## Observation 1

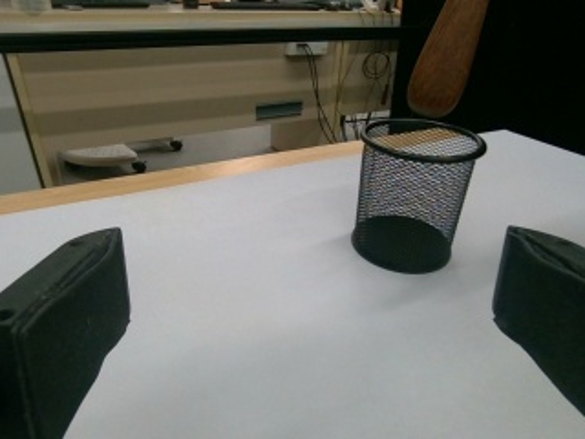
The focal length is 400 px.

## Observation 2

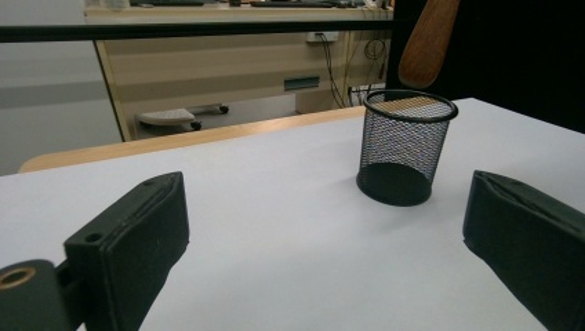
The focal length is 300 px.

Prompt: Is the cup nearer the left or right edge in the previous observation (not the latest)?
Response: right

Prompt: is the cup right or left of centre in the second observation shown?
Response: right

